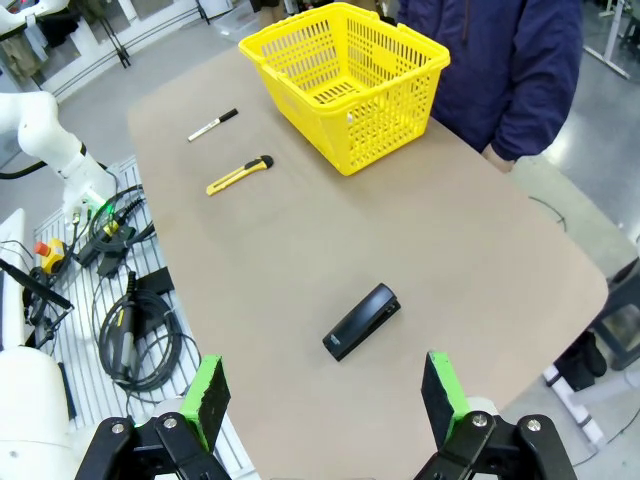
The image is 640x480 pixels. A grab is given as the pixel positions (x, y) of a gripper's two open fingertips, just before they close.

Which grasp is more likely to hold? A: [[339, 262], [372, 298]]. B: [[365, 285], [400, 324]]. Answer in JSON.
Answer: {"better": "B", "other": "finger_hits_object"}

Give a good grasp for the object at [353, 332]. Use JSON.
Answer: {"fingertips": [[345, 303], [383, 339]]}

